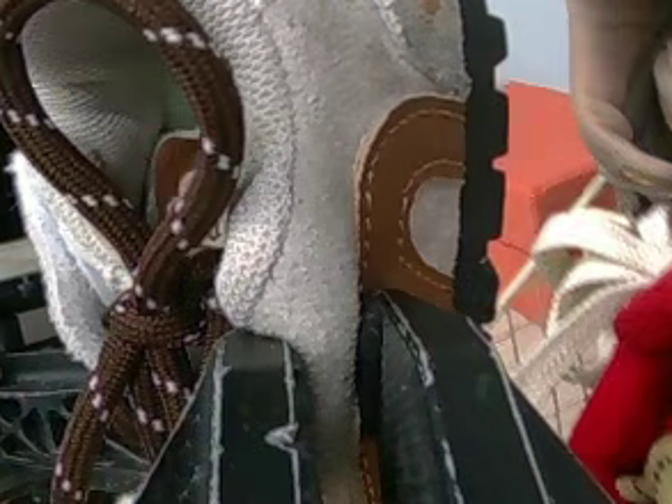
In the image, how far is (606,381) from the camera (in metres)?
0.210

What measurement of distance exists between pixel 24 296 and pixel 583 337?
157mm

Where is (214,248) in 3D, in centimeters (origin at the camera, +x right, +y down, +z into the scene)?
(-1.3, 0.0, 8.9)

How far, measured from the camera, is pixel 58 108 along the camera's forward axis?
9.6cm

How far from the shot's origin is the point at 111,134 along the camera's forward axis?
0.098 metres

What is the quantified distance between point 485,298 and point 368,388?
44 millimetres

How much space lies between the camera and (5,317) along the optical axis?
191 millimetres

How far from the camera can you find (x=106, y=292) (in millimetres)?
100

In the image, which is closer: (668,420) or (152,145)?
(152,145)

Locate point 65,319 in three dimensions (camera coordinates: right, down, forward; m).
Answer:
(-0.035, 0.009, 0.111)

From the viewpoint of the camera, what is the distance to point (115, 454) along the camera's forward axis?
3.99 inches

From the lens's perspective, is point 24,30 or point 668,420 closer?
point 24,30

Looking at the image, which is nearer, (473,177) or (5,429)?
(473,177)

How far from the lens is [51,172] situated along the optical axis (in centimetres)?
9.3

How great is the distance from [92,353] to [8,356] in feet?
0.299

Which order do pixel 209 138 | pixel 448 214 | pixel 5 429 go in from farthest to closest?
pixel 5 429, pixel 448 214, pixel 209 138

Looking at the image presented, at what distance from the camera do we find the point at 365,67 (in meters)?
0.097

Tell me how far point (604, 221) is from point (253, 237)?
0.192 metres

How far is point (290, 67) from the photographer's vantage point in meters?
0.085

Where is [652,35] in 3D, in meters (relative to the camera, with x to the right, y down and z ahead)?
(0.085, -0.059, 0.249)

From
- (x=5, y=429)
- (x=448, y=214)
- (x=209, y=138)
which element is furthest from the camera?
(x=5, y=429)

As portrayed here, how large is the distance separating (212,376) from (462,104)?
60mm

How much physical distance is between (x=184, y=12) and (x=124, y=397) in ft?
0.138
